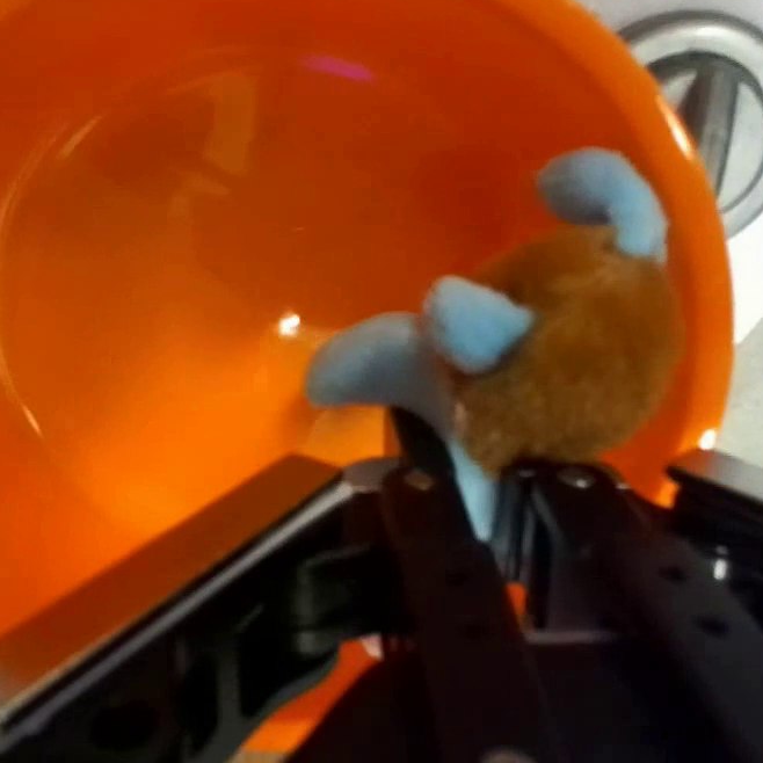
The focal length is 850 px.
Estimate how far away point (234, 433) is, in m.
0.213
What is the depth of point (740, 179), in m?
0.193
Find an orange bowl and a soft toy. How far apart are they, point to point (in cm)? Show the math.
Orange bowl: at (215, 126), depth ≈ 18.4 cm
Soft toy: at (529, 364), depth ≈ 13.8 cm
Offset in the image plane ≈ 7.6 cm
Depth offset = 18.4 - 13.8 = 4.6 cm
Total distance = √(offset in the image plane² + depth offset²) = √(7.6² + 4.6²) = 8.9 cm
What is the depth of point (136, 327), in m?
0.202
